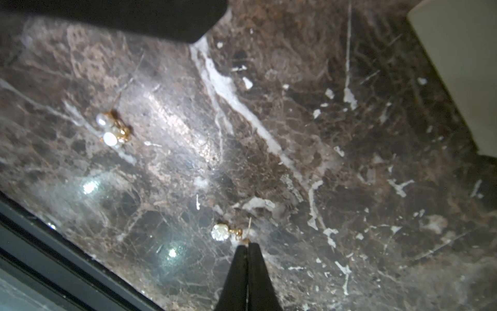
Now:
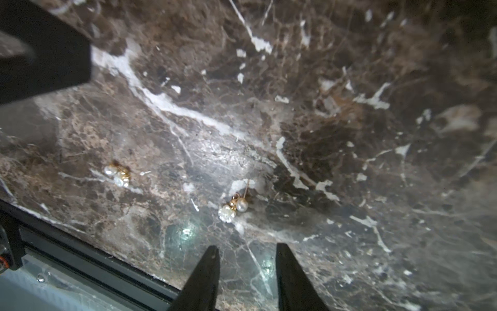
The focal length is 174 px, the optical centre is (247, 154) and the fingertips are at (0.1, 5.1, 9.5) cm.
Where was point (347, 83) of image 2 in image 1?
[390, 166]
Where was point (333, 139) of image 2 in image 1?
[357, 201]
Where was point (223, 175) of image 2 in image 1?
[247, 187]
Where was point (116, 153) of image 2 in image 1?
[122, 103]
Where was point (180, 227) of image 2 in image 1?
[164, 218]
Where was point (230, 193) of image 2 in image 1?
[245, 206]
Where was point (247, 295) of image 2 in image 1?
[205, 302]
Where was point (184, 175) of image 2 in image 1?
[203, 169]
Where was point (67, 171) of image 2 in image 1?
[15, 83]
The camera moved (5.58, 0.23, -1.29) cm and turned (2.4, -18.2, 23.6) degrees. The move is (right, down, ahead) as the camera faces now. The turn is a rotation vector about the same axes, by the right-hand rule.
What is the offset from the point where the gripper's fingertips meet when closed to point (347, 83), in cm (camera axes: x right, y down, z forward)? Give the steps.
Same point in image 1: (390, 166)
Lens distortion: small
With the camera's turn undone = (390, 166) rotated by (-2.4, 18.2, -23.6) degrees = (508, 82)
Shift in x = 508 - 347 = 161 px
Pixels from centre = 508 - 247 = 261 px
Depth = (focal length · move right - pixels from centre · move ahead) / shift = (174 · 5.58 - 261 · (-1.29)) / 161 = (970.92 - (-336.69)) / 161 = 1307.61 / 161 = 8.1 cm
Right of the camera ≈ 4.7 cm
Down from the camera ≈ -3.1 cm
Offset = (right, down, depth) - fingertips = (4.7, -3.1, 8.1) - (0.1, 5.1, 9.5) = (4.6, -8.2, -1.4) cm
Would closing now pinch that exact spot? no
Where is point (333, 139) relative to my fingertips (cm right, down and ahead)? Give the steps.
Same point in image 1: (357, 201)
Lens distortion: small
With the camera's turn undone = (357, 201) rotated by (-2.4, 18.2, -23.6) degrees = (475, 147)
Shift in x = 475 - 333 = 142 px
Pixels from centre = 475 - 247 = 228 px
Depth = (focal length · move right - pixels from centre · move ahead) / shift = (174 · 5.58 - 228 · (-1.29)) / 142 = (970.92 - (-294.12)) / 142 = 1265.04 / 142 = 8.9 cm
Right of the camera = (x - centre x) · depth / focal length = (333 - 247) · 8.9 / 174 = 4.4 cm
Down from the camera = (y - centre y) · depth / focal length = (139 - 154) · 8.9 / 174 = -0.8 cm
Offset = (right, down, depth) - fingertips = (4.4, -0.8, 8.9) - (0.1, 5.1, 9.5) = (4.3, -5.9, -0.6) cm
Would closing now pinch that exact spot? no
